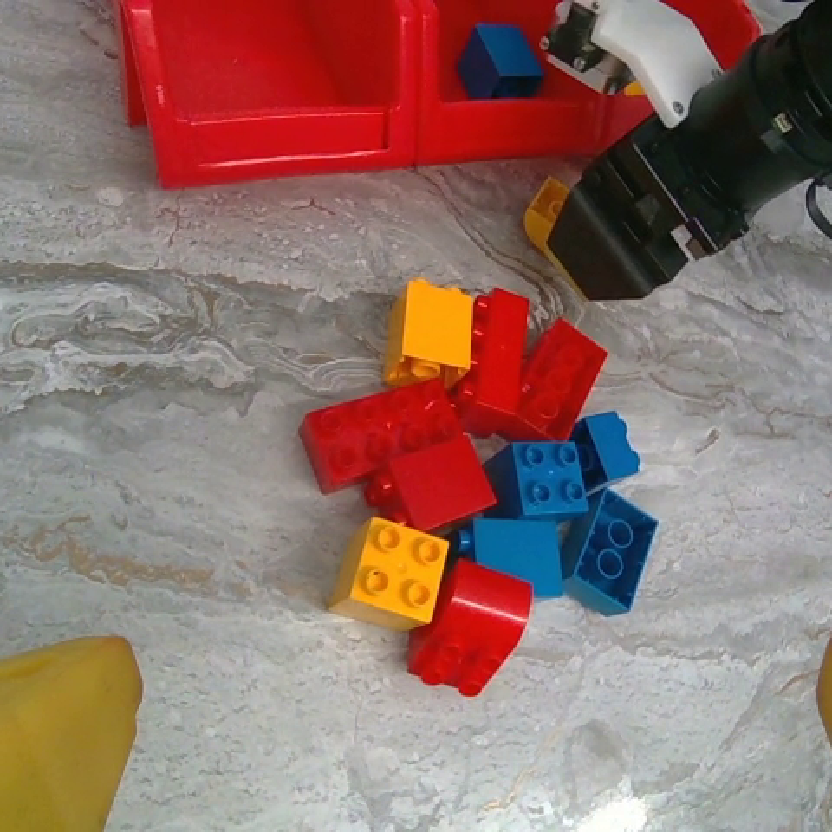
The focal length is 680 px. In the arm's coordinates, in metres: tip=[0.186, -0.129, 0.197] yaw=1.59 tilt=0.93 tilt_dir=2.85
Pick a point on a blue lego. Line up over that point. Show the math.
Blue lego: pixel (498, 65)
Where the gripper would land: (281, 703)
Gap right in the image ≈ 0.075 m
Gap up in the image ≈ 0.329 m
Image right, in the arm's axes = (cos(yaw), sin(yaw)) = (cos(1.59), sin(1.59)) = (-0.019, 1.000)
Image up, in the arm's axes = (-sin(yaw), cos(yaw)) = (-1.000, -0.019)
Move = gap right * image right + gap up * image up = 0.075 * (-0.019, 1.000) + 0.329 * (-1.000, -0.019) = (-0.330, 0.069) m
New position = tip + move = (0.186, -0.129) + (-0.330, 0.069) = (-0.144, -0.060) m
Length of the move = sqrt((-0.330)^2 + 0.069^2) = 0.337 m
Lined up before moving (within 0.02 m)? 0.337 >= 0.02, so no
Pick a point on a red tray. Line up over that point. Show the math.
Red tray: pixel (247, 87)
Where the gripper would land: (281, 703)
Gap right in the image ≈ -0.051 m
Gap up in the image ≈ 0.290 m
Image right, in the arm's axes = (cos(yaw), sin(yaw)) = (cos(1.59), sin(1.59)) = (-0.019, 1.000)
Image up, in the arm's axes = (-sin(yaw), cos(yaw)) = (-1.000, -0.019)
Move = gap right * image right + gap up * image up = -0.051 * (-0.019, 1.000) + 0.290 * (-1.000, -0.019) = (-0.289, -0.057) m
New position = tip + move = (0.186, -0.129) + (-0.289, -0.057) = (-0.103, -0.186) m
Length of the move = sqrt((-0.289)^2 + (-0.057)^2) = 0.295 m
Lined up before moving (within 0.02 m)? 0.295 >= 0.02, so no
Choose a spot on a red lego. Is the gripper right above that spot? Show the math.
Red lego: pixel (482, 611)
Where the gripper would land: (281, 703)
Gap right in the image ≈ 0.064 m
Gap up in the image ≈ 0.033 m
Image right, in the arm's axes = (cos(yaw), sin(yaw)) = (cos(1.59), sin(1.59)) = (-0.019, 1.000)
Image up, in the arm's axes = (-sin(yaw), cos(yaw)) = (-1.000, -0.019)
Move = gap right * image right + gap up * image up = 0.064 * (-0.019, 1.000) + 0.033 * (-1.000, -0.019) = (-0.034, 0.063) m
New position = tip + move = (0.186, -0.129) + (-0.034, 0.063) = (0.152, -0.066) m
Length of the move = sqrt((-0.034)^2 + 0.063^2) = 0.072 m
Lined up (within 0.02 m)? 0.072 >= 0.02, so no
